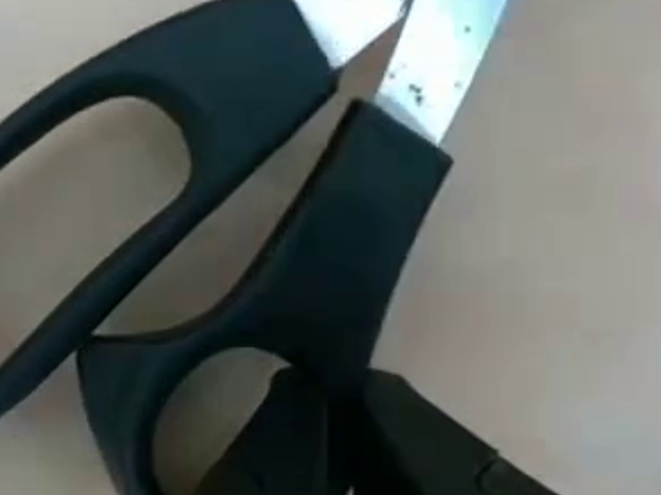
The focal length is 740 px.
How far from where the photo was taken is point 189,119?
3.67 inches

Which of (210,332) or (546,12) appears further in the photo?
(546,12)

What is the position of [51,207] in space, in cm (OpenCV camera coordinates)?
(-4.1, -0.6, 10.3)

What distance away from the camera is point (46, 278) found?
10.4 centimetres

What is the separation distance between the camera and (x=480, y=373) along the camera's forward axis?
0.119 m

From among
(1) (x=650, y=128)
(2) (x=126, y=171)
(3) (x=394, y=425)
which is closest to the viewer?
(3) (x=394, y=425)

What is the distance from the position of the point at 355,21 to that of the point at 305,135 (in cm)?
1.9

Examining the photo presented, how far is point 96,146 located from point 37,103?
0.015 m

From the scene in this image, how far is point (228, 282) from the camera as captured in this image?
10.9 cm

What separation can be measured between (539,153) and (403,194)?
34 mm

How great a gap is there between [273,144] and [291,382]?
0.031 m

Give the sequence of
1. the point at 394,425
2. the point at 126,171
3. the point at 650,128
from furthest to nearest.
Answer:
the point at 650,128
the point at 126,171
the point at 394,425

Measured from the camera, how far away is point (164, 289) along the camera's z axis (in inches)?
4.23

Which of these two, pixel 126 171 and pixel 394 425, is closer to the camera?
pixel 394 425

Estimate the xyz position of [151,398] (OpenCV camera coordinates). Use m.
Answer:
(-0.023, 0.019, 0.092)

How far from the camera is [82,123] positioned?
0.104 meters

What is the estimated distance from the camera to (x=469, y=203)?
119 millimetres

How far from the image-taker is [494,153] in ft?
0.392

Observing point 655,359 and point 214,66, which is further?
point 655,359

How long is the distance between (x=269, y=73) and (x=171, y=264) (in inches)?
1.26

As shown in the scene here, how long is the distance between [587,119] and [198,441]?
0.079 meters

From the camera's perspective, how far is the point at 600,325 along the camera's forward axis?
0.124m

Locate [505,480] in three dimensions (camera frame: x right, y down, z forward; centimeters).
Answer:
(1.6, 2.2, 7.1)
